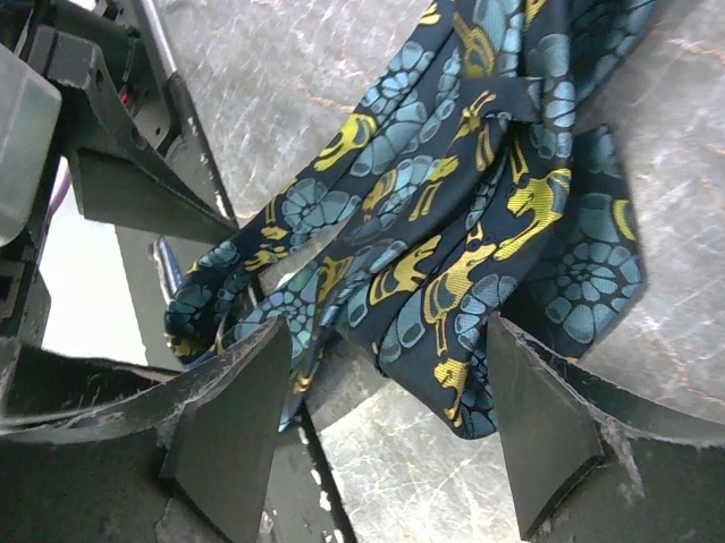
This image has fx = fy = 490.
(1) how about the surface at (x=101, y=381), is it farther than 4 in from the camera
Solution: Yep.
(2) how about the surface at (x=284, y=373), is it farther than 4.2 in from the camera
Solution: Yep.
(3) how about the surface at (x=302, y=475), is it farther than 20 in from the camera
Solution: Nope.
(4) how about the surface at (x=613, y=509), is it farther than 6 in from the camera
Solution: Nope.
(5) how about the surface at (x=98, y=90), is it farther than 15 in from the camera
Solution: Nope.
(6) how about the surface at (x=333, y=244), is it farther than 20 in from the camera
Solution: Nope.
